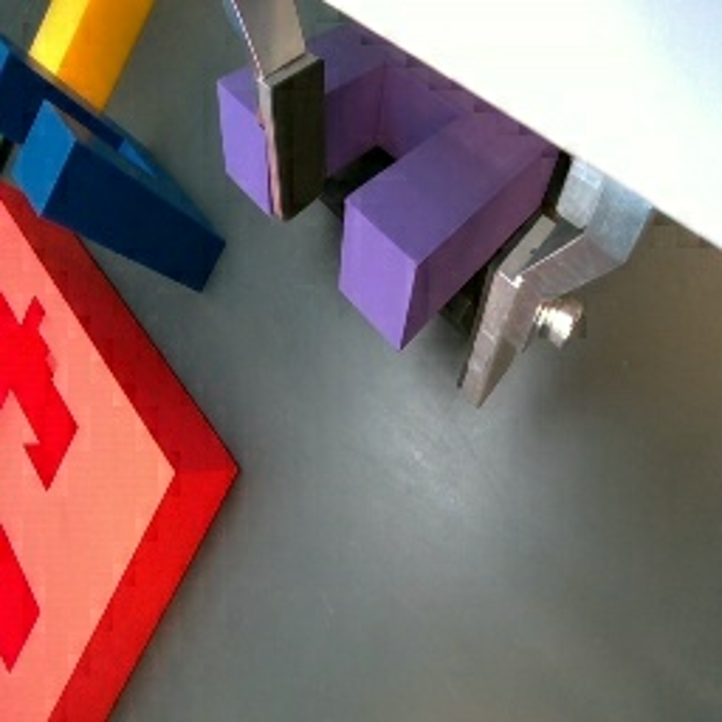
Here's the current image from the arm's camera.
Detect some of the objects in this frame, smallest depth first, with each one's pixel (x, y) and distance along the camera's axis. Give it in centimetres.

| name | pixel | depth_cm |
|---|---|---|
| blue block | [111, 193] | 20.7 |
| red puzzle box | [111, 478] | 22.0 |
| yellow block | [86, 43] | 30.7 |

